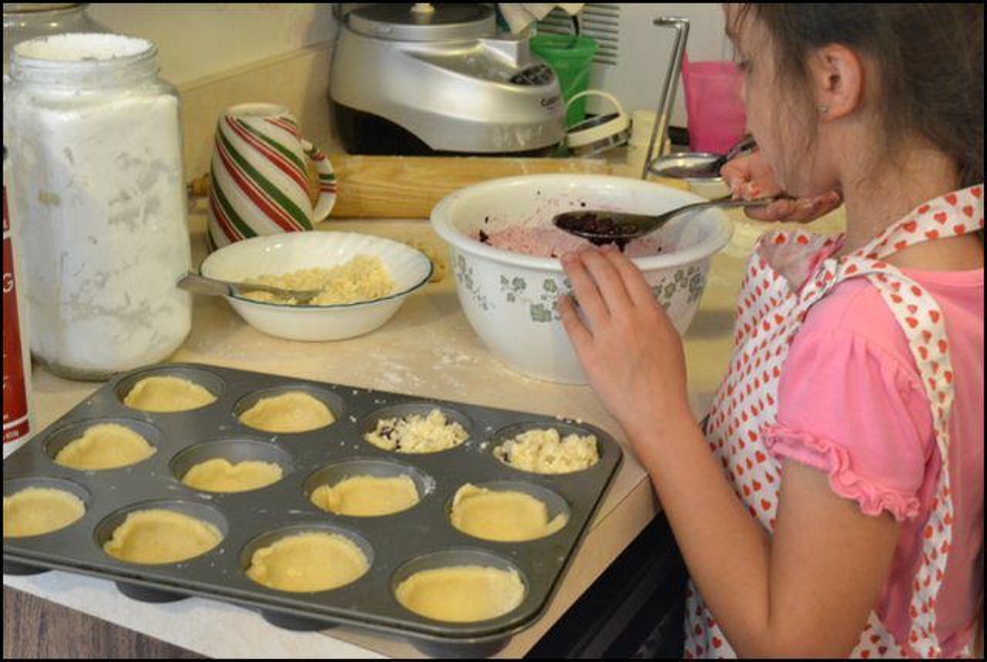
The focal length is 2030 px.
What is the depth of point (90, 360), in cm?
137.9
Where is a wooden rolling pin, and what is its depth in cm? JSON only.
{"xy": [424, 181], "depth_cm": 168.7}
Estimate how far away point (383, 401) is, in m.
1.360
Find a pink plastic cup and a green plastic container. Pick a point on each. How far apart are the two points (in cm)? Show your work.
Pink plastic cup: pixel (713, 105), depth ≈ 192.5 cm
Green plastic container: pixel (568, 67), depth ≈ 201.2 cm
Gap in the image plane ≈ 14.3 cm
Depth gap = 201.2 - 192.5 = 8.7 cm
Total distance = √(gap in the image plane² + depth gap²) = √(14.3² + 8.7²) = 16.7 cm
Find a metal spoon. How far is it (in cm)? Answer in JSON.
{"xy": [633, 221], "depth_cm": 147.7}
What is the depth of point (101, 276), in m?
1.359
